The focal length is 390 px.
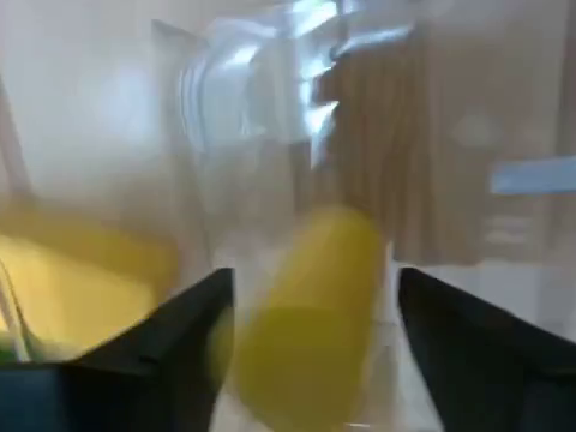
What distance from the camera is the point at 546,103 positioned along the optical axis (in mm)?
141

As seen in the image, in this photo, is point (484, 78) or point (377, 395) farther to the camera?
point (377, 395)

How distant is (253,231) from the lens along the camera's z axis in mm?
142

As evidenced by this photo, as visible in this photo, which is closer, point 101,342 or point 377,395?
point 101,342

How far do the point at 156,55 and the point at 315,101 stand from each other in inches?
2.10

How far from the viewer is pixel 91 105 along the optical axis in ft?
0.409

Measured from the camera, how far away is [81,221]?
0.135 metres

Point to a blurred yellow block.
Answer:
[309,315]

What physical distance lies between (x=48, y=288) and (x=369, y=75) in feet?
0.395

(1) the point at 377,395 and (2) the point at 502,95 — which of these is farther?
(1) the point at 377,395

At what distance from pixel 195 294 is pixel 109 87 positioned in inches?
3.12

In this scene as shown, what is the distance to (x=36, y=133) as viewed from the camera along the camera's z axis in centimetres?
12.5

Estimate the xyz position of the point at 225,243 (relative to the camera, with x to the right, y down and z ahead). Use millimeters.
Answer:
(-23, 10, 142)

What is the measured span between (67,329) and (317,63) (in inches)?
4.49

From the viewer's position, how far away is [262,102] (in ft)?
0.427

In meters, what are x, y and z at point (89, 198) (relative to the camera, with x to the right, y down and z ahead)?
(-0.069, -0.006, 0.133)

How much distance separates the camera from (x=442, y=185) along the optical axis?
0.145 m

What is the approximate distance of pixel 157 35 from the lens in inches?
4.78
